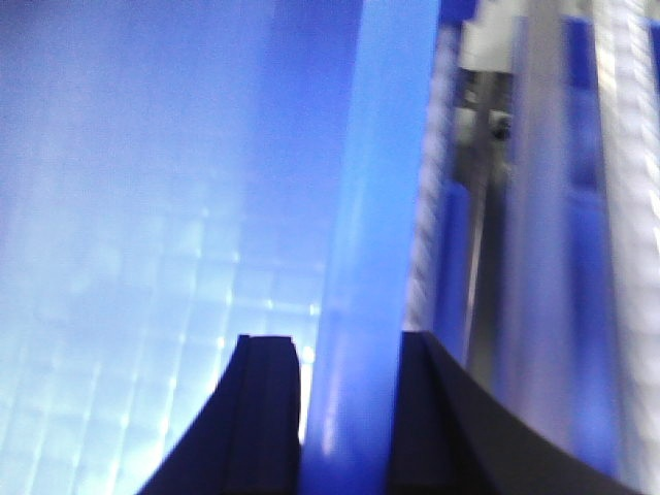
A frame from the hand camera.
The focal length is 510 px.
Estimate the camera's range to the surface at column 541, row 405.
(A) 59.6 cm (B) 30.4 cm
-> (B)
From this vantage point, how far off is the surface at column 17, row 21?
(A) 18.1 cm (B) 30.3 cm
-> (B)
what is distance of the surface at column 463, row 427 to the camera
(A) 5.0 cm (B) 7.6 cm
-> (B)
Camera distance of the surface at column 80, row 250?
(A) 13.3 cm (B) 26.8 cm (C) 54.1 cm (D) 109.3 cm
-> (B)
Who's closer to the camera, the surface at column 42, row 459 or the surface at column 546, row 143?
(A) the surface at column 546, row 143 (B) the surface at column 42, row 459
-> (B)
